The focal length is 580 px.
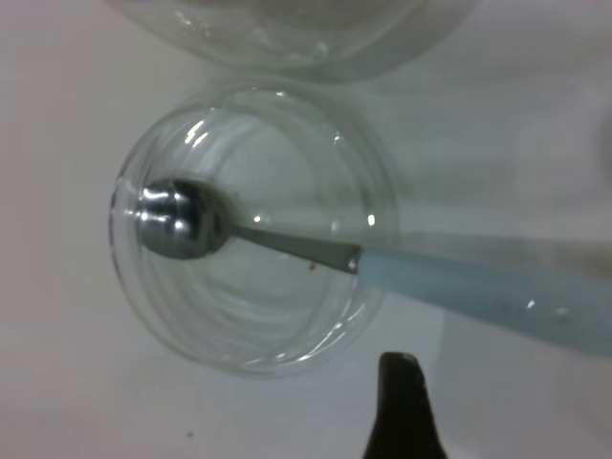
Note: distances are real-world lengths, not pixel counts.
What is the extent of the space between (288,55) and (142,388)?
0.428 feet

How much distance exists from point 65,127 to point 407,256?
5.51 inches

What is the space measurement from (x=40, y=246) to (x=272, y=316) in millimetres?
105

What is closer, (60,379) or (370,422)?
(370,422)

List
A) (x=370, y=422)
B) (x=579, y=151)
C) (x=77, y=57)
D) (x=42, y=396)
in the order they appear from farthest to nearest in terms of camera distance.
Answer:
1. (x=42, y=396)
2. (x=77, y=57)
3. (x=370, y=422)
4. (x=579, y=151)

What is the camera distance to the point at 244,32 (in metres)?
0.187

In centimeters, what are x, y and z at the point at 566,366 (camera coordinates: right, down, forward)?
(7.0, 3.5, 15.6)

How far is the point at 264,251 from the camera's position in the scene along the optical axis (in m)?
0.191

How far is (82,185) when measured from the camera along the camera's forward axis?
0.726 ft

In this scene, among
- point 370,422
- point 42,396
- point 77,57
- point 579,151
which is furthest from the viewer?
point 42,396

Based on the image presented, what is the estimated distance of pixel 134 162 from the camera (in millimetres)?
210

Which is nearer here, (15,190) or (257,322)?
(257,322)

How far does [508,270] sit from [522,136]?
0.036 meters

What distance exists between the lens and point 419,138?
0.546ft

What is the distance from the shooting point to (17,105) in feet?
0.761

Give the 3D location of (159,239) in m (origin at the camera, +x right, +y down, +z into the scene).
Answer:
(-0.049, 0.002, 0.201)

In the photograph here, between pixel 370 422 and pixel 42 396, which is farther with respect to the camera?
pixel 42 396

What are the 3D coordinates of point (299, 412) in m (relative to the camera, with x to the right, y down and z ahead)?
(0.000, 0.058, 0.191)

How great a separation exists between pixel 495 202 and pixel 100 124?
0.465 feet

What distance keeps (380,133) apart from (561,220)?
5.5 centimetres

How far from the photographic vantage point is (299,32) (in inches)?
7.04

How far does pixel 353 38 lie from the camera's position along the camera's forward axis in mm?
172

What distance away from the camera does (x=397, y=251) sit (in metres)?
0.171
